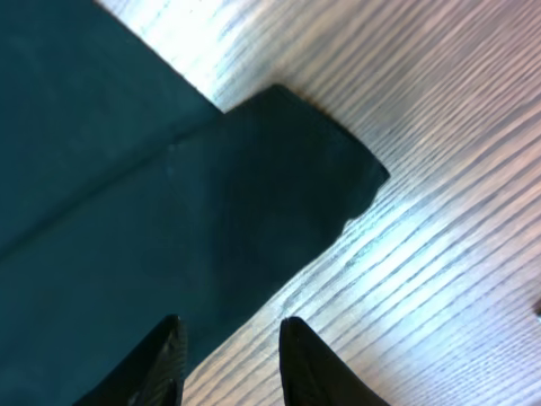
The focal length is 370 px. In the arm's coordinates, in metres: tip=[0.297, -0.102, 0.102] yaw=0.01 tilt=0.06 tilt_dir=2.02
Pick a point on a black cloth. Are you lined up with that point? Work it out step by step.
Black cloth: at (80, 219)
Going straight down, the gripper lands at: (237, 190)
Gap right in the image ≈ -0.089 m
Gap up in the image ≈ -0.019 m
Image right, in the arm's axes = (cos(yaw), sin(yaw)) = (cos(0.01), sin(0.01)) = (1.000, 0.010)
Image up, in the arm's axes = (-sin(yaw), cos(yaw)) = (-0.010, 1.000)
Move = gap right × image right + gap up × image up = -0.089 × (1.000, 0.010) + (-0.019) × (-0.010, 1.000) = (-0.089, -0.020) m
Target = tip + move = (0.297, -0.102) + (-0.089, -0.020) = (0.208, -0.122) m
Distance to move = √((-0.089)² + (-0.020)²) = 0.091 m
Lined up (within 0.02 m)? 0.091 ≥ 0.02, so no
